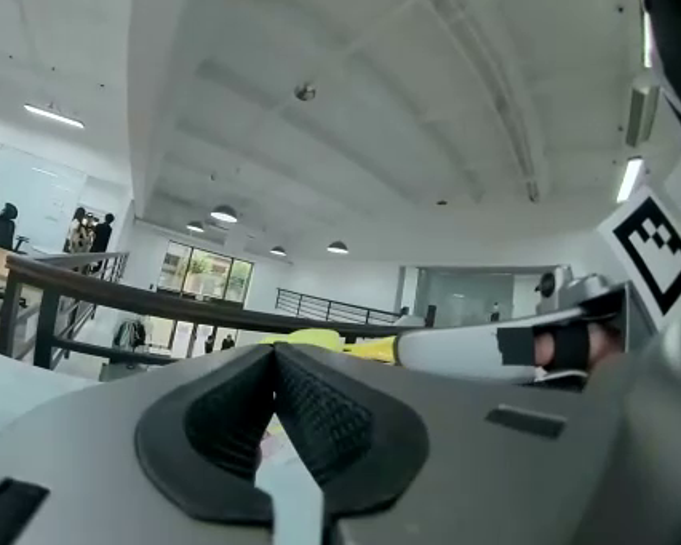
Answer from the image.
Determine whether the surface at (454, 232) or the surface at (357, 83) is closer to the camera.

surface at (357, 83)

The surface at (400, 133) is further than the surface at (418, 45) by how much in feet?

5.0

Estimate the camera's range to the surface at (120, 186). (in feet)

10.4

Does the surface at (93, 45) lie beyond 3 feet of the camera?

Yes.

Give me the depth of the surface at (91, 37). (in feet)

3.4

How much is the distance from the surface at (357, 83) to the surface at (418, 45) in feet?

2.9

